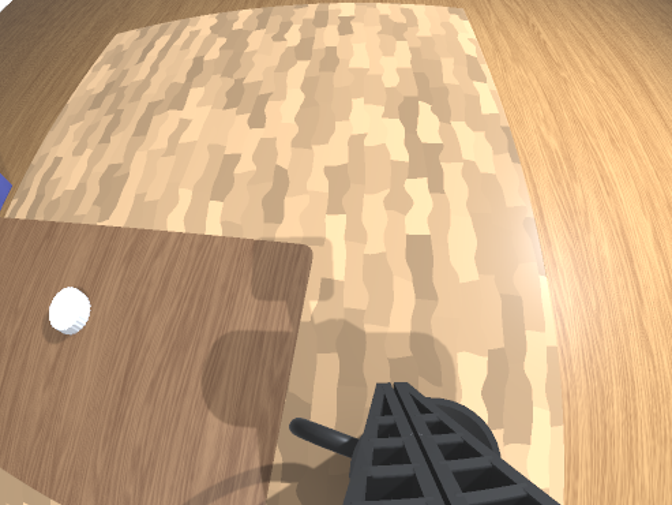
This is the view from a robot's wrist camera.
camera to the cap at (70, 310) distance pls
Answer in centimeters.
28.0 cm.
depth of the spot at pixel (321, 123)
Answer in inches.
14.9 in.
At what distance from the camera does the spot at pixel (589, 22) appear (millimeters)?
1825 mm.
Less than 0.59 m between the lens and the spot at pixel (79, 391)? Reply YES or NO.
YES.
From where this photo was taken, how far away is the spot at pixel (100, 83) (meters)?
0.462 m.
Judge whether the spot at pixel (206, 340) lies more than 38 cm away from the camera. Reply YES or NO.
NO.
